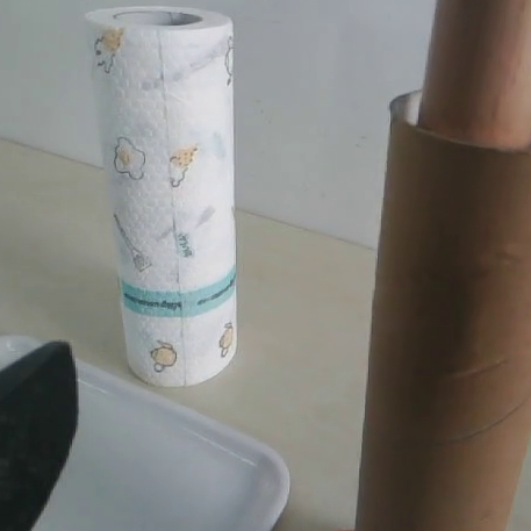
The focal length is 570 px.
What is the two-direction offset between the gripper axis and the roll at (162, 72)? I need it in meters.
0.081 to the left, 0.044 up
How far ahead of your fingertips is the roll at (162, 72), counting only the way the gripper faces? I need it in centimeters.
22.2
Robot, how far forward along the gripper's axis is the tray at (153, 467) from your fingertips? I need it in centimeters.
17.7
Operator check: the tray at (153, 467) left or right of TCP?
left
